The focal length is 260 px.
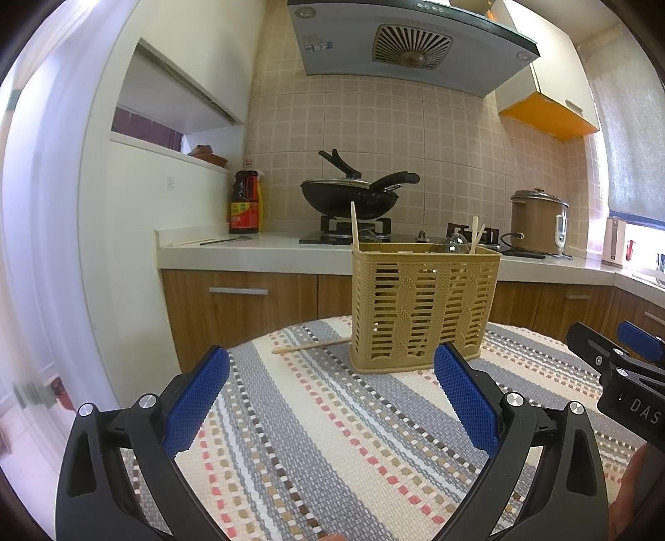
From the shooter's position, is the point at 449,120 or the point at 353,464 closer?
the point at 353,464

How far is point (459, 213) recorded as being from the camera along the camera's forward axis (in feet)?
3.407

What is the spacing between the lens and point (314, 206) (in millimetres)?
753

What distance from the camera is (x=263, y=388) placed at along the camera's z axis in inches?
10.07

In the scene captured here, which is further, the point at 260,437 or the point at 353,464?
the point at 260,437

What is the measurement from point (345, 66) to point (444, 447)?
126.5 centimetres

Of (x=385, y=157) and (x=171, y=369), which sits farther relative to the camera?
(x=385, y=157)

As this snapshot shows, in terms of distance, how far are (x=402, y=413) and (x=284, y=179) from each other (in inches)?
40.15

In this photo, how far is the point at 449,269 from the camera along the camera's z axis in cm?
25.7

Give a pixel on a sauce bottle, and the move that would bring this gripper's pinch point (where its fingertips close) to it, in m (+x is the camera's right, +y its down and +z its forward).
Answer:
[245,204], offset (-0.317, -0.295, 0.743)

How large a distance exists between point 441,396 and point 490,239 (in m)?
0.678

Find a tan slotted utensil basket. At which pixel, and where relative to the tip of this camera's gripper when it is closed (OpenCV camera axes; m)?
[424, 308], offset (0.102, 0.001, 0.139)

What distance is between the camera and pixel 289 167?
1.022 meters

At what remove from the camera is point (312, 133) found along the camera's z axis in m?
0.986

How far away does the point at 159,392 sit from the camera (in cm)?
48.8

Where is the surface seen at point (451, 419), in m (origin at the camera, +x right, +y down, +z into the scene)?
(0.115, 0.140, 0.202)

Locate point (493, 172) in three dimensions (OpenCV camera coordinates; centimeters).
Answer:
(77.4, -49.7, 98.3)

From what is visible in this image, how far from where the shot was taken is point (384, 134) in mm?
976

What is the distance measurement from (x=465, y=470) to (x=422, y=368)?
0.153 meters

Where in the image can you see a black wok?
(349,196)
